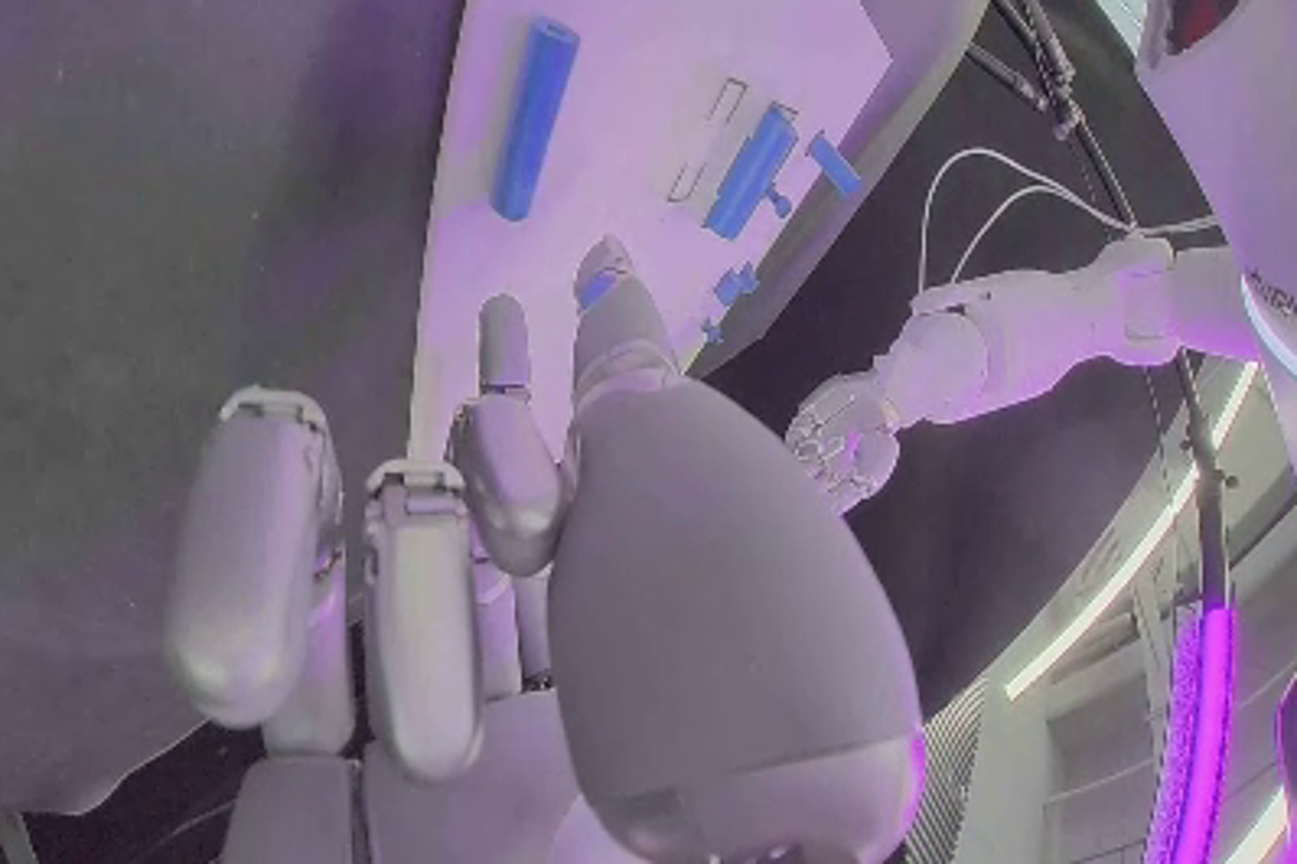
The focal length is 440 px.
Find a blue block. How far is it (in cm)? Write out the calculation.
Location: (549, 50)
Edges: (502, 214), (558, 23)
Span in pixels = √((558 - 502)² + (214 - 23)²) = 199 px
Physical span ≈ 4.9 cm
Distance from the camera = focal length · physical span / span in pixels = 440 · 4.9 / 199 = 10.8 cm
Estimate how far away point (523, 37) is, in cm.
10.3
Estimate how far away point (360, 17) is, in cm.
7.4
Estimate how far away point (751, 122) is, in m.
0.186
